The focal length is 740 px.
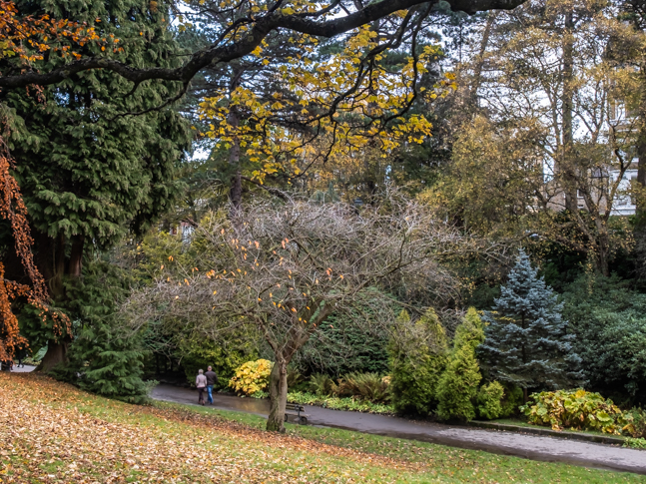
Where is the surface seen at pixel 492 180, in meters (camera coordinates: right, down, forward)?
(5.14, -1.88, 22.41)

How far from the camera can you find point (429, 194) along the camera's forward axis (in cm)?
2263

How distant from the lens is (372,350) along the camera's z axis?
76.6 ft

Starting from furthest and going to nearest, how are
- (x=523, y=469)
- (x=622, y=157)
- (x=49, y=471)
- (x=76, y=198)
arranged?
(x=622, y=157) > (x=76, y=198) > (x=523, y=469) > (x=49, y=471)

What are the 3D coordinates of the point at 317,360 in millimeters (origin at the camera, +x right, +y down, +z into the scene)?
(-179, 3422, 21278)

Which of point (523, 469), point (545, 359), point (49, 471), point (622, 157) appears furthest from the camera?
point (622, 157)

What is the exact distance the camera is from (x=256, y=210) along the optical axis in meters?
14.6

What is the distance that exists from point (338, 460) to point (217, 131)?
230 inches

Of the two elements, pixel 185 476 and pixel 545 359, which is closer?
pixel 185 476

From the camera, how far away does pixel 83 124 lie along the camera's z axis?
50.2ft

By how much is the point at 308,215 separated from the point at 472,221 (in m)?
10.6

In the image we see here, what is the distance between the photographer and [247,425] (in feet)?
48.4

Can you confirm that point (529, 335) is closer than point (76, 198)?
No

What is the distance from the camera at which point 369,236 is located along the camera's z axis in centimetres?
1288

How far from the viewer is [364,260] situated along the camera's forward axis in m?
12.8

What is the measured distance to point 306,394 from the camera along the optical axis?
76.0 feet

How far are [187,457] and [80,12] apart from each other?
10.3 m

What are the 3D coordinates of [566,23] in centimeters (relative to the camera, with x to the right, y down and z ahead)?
(772, -694, 2342)

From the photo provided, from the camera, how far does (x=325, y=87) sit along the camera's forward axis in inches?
281

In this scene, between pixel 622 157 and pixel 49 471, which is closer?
pixel 49 471

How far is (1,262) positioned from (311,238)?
6263 mm

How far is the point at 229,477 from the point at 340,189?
19.7m

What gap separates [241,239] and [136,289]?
3.16m
